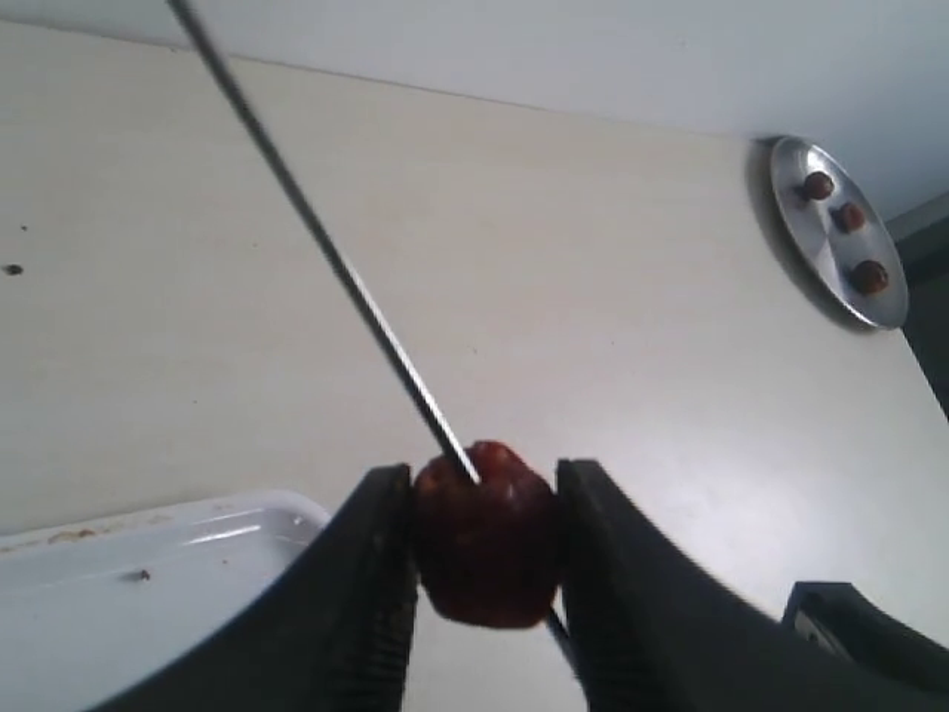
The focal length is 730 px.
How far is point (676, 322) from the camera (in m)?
0.50
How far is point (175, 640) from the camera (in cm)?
24.1
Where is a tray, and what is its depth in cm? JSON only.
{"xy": [107, 600], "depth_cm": 23.5}
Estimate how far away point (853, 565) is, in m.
0.50
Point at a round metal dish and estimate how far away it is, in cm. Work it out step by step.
Location: (832, 251)
Edges: (776, 146), (902, 323)
Span in the image = √((902 - 776)² + (323 - 146)²) = 217 px
Physical span ≈ 20.7 cm
Distance = focal length · physical span / span in the image = 730 · 20.7 / 217 = 69.6 cm
